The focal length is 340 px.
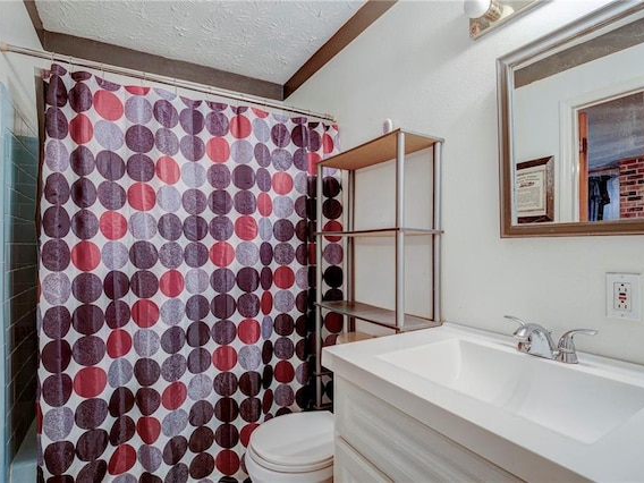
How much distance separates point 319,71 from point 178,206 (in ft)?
4.17

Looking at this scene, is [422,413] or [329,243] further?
[329,243]

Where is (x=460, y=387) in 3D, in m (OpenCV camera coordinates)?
(0.42, 0.44, 1.02)

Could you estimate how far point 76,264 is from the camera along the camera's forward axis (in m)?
1.36

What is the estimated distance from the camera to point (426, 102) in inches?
55.4

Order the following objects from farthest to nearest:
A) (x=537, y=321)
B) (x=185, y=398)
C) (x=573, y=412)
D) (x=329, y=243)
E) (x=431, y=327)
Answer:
(x=329, y=243), (x=185, y=398), (x=431, y=327), (x=537, y=321), (x=573, y=412)

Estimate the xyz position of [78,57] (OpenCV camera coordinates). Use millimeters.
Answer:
(-1420, -1076, 1974)

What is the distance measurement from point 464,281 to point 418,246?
0.25m

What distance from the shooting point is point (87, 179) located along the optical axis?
1378 millimetres

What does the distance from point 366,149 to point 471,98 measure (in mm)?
449

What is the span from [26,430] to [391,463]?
1.76 metres

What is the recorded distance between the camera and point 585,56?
0.93 m

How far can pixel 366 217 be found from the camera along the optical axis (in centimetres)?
178

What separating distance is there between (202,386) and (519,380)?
1321 millimetres

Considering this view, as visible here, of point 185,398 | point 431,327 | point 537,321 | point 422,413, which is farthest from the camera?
point 185,398

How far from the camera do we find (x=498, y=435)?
0.54 meters

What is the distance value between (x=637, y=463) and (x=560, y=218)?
66 centimetres

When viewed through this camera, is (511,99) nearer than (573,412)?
No

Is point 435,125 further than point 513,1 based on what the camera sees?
Yes

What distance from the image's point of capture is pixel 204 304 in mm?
1600

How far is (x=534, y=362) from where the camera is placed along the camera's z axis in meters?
0.90

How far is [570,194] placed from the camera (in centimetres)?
94

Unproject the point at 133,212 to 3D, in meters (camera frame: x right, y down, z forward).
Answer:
(-0.82, -0.13, 1.47)
